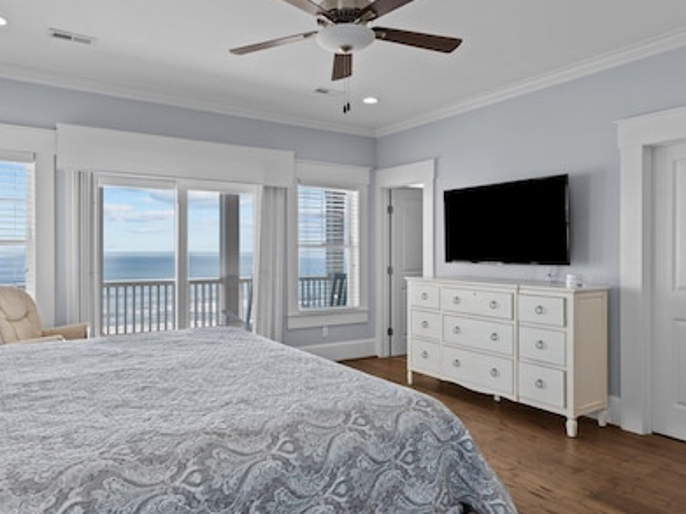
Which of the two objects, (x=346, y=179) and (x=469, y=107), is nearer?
(x=469, y=107)

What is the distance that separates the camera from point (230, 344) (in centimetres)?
249

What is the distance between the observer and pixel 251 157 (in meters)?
4.98

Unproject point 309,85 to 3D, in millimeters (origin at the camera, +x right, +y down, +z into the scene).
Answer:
(-309, -1506, 4327)

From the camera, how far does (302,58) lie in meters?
3.70

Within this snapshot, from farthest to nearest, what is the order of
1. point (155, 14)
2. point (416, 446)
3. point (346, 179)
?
point (346, 179), point (155, 14), point (416, 446)

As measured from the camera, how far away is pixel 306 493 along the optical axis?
4.39ft

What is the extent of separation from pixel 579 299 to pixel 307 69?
2.65 m

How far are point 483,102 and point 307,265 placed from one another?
8.04 ft

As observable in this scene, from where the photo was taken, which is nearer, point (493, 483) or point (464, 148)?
point (493, 483)

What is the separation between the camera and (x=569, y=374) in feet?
11.8

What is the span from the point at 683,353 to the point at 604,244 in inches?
35.1

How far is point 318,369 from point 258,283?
316 centimetres

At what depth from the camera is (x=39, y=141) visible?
3.86m

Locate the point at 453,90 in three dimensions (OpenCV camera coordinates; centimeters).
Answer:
(98, -151, 458)

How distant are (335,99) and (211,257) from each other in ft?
6.48

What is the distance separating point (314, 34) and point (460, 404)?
126 inches

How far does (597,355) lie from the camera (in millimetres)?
3768

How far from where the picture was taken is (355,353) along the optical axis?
585cm

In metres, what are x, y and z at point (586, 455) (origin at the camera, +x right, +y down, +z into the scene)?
(1.52, 1.25, 3.27)

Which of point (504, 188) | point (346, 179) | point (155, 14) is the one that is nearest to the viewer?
point (155, 14)

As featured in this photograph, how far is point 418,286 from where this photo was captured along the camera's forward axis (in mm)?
4775

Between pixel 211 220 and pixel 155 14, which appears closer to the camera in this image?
pixel 155 14
